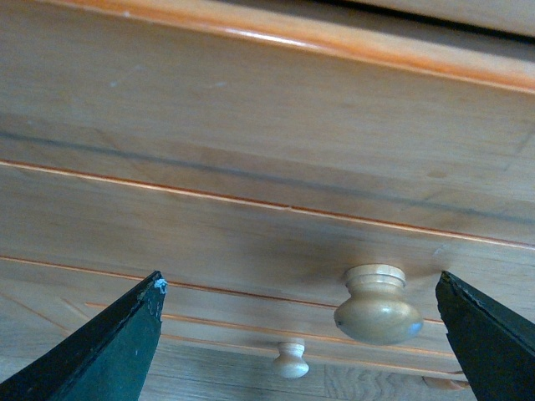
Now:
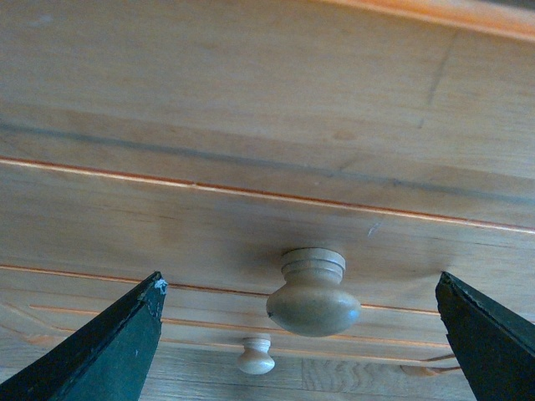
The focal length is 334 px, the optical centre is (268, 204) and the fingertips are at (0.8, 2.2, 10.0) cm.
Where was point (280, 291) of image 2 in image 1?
[349, 303]
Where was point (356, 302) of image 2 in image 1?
[419, 315]
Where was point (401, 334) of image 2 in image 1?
[435, 345]
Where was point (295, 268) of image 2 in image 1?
[362, 281]
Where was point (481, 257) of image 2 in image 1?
[533, 278]
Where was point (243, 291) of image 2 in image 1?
[297, 300]
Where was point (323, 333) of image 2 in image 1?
[386, 343]
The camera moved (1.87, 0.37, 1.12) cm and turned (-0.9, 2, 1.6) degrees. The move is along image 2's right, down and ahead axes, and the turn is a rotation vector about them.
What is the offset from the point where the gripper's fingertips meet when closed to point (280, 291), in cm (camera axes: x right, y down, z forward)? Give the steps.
In image 1: (349, 303)
Lens distortion: small
With the camera's turn undone = (349, 303) rotated by (0.9, -2, -1.6) degrees = (339, 294)
Disparity in x = 339 − 280 = 59 px
Pixels from centre = 339 − 268 = 71 px
Depth = (focal length × move right − pixels from centre × move ahead) ÷ disparity = (334 × 1.87 − 71 × 1.12) ÷ 59 = (624.58 − 79.52) ÷ 59 = 545.06 ÷ 59 = 9.2 cm
Right of the camera = (x − centre x) × depth ÷ focal length = (280 − 268) × 9.2 ÷ 334 = 0.3 cm
Down from the camera = (y − centre y) × depth ÷ focal length = (291 − 204) × 9.2 ÷ 334 = 2.4 cm
From the fingertips = (right, down, depth) − fingertips = (0.3, 2.4, 9.2) − (0.8, 2.2, 10.0) = (-0.5, 0.2, -0.8) cm
Would the fingertips close on that exact spot? yes
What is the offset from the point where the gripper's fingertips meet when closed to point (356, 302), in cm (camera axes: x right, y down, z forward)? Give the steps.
In image 1: (419, 315)
Lens distortion: small
With the camera's turn undone = (419, 315) rotated by (0.9, -2, -1.6) degrees = (407, 304)
Disparity in x = 407 − 356 = 51 px
Pixels from centre = 407 − 268 = 139 px
Depth = (focal length × move right − pixels from centre × move ahead) ÷ disparity = (334 × 1.87 − 139 × 1.12) ÷ 51 = (624.58 − 155.68) ÷ 51 = 468.9 ÷ 51 = 9.2 cm
Right of the camera = (x − centre x) × depth ÷ focal length = (356 − 268) × 9.2 ÷ 334 = 2.4 cm
Down from the camera = (y − centre y) × depth ÷ focal length = (302 − 204) × 9.2 ÷ 334 = 2.7 cm
From the fingertips = (right, down, depth) − fingertips = (2.4, 2.7, 9.2) − (0.8, 2.2, 10.0) = (1.6, 0.5, -0.8) cm
Would the fingertips close on that exact spot? yes
